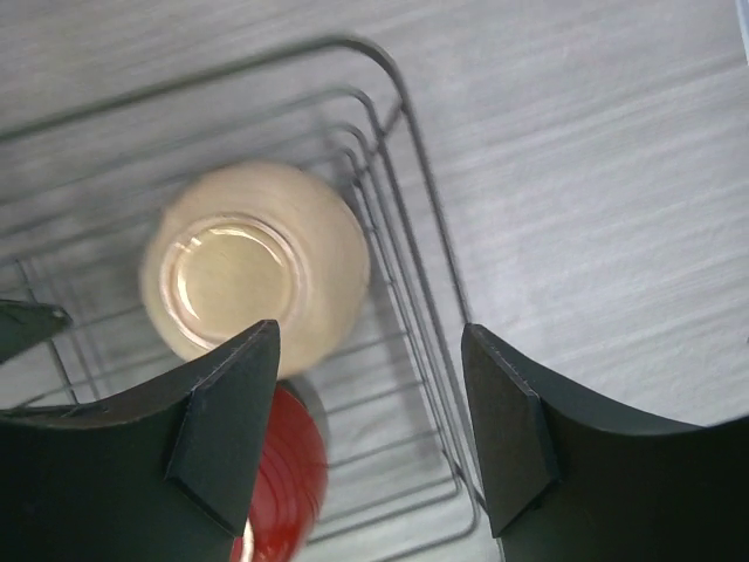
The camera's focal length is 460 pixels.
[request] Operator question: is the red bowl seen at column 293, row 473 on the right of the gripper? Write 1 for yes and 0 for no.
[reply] 0
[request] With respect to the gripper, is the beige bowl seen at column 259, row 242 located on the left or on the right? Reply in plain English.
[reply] With respect to the fingers, the beige bowl seen at column 259, row 242 is located on the left.
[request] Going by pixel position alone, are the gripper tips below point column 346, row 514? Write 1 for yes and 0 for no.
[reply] 0.
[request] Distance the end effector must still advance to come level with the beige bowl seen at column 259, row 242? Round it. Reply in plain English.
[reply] In the pointing direction, the distance still to close between the jaws and the beige bowl seen at column 259, row 242 is 5 centimetres.
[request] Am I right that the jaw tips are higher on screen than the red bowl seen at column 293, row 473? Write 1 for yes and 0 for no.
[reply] 1.
